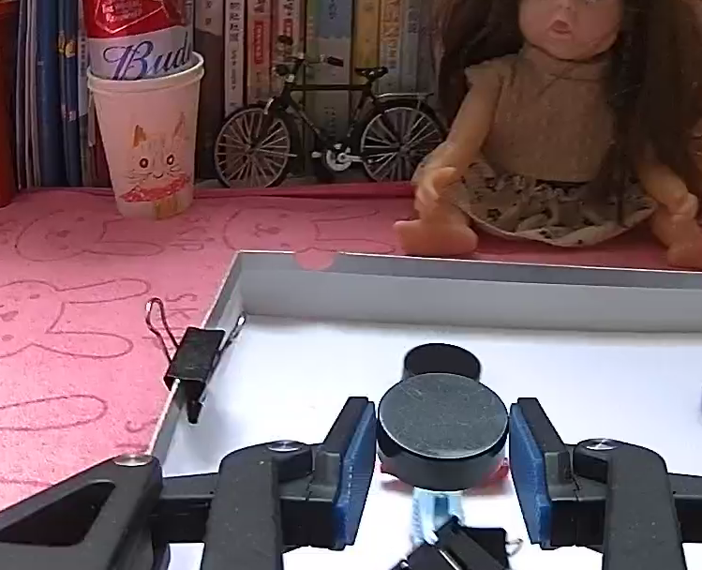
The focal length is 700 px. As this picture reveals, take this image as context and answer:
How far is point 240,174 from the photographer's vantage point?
50.0 cm

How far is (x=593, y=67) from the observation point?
1.313 ft

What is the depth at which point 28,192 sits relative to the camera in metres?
0.482

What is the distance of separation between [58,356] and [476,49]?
12.32 inches

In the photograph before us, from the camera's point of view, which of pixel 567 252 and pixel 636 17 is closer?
pixel 636 17

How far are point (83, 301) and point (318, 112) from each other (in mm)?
235

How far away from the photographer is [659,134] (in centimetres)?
40.8

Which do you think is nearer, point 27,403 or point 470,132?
point 27,403

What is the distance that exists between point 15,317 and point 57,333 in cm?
3.1

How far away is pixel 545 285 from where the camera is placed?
33.0cm

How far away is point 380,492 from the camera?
23.6cm

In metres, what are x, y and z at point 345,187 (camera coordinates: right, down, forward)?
(-0.004, -0.068, 0.493)

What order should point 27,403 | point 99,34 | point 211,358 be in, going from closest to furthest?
point 211,358, point 27,403, point 99,34

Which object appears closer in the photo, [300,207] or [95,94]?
[95,94]

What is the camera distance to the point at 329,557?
209 mm

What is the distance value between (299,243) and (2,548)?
0.364 m

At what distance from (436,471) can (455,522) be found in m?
0.036

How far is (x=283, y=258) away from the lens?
32.9cm

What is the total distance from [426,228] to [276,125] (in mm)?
156

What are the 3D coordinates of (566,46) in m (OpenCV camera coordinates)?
(0.128, -0.144, 0.390)

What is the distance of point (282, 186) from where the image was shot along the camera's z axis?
0.495 meters

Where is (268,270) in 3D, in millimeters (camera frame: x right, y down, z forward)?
(-39, -7, 330)

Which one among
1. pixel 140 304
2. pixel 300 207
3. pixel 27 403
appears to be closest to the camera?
pixel 27 403
